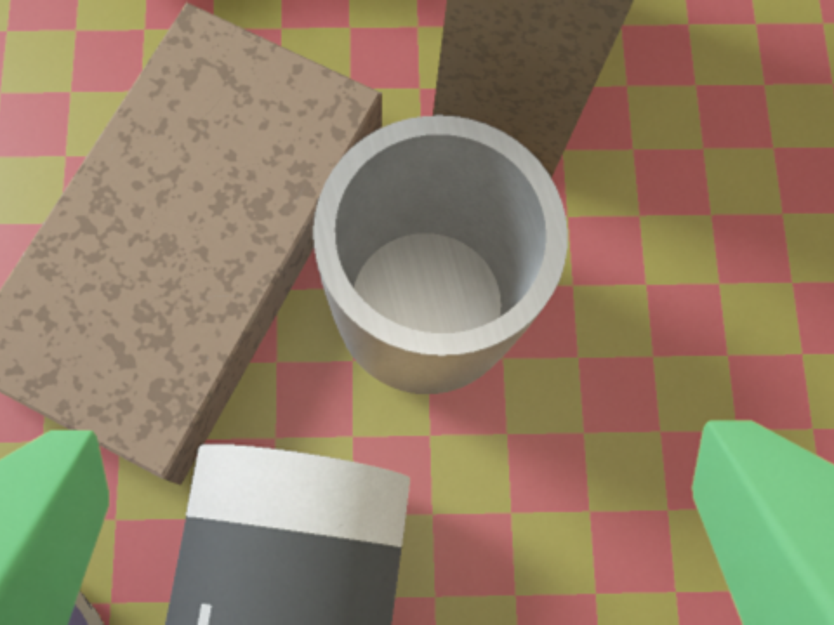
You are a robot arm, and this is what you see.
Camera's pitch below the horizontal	75°
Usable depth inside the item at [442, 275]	2.2 in
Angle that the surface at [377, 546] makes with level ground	52°
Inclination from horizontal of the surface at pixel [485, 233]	87°
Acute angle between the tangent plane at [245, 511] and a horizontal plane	20°
